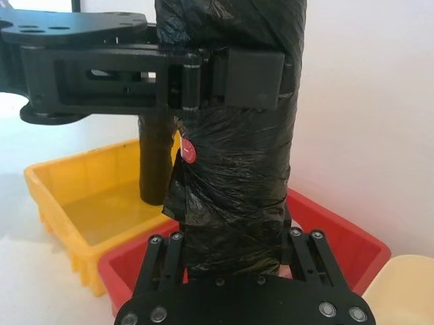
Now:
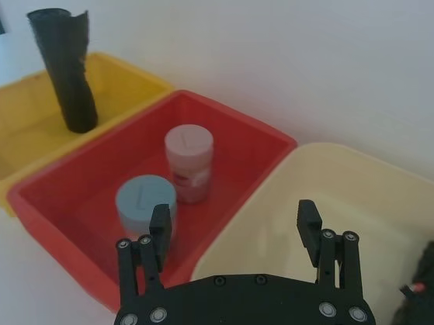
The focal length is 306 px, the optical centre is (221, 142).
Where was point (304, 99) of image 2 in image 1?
[393, 205]
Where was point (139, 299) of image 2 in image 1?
on the gripper
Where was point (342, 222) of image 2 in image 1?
out of view
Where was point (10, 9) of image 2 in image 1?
hidden
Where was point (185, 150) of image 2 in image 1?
hidden
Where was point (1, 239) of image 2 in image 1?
[73, 310]
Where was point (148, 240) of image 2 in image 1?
on the gripper
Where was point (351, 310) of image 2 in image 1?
on the gripper
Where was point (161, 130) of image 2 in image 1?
hidden
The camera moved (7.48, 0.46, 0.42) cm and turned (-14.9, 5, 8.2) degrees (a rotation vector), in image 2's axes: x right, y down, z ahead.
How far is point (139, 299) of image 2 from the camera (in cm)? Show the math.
Match in image 1: it moves with the camera, so can't triangulate
Depth ≈ 10.5 cm
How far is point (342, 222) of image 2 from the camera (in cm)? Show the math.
Match in image 1: out of view, so can't triangulate
Depth ≈ 34.7 cm
